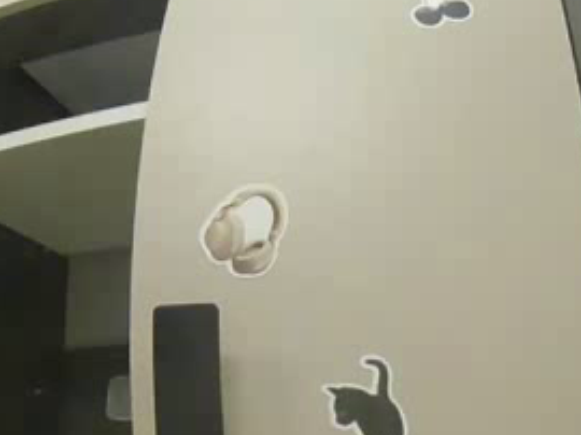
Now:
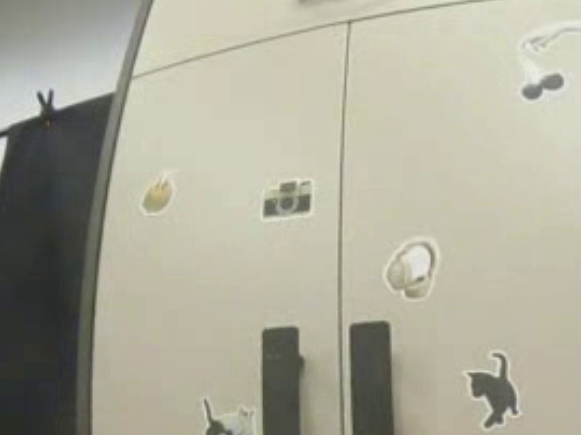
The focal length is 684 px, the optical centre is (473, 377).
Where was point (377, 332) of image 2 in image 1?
[198, 320]
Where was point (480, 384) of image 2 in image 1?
[349, 404]
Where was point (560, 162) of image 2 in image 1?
[459, 101]
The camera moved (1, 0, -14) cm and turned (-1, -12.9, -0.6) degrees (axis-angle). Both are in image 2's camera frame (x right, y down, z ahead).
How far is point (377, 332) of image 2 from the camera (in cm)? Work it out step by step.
Same point in image 1: (198, 320)
Lens distortion: too large to triangulate
Depth by eye ≈ 46.4 cm
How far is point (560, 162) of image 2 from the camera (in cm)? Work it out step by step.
Same point in image 1: (459, 101)
Lens distortion: too large to triangulate
Depth by eye ≈ 50.6 cm
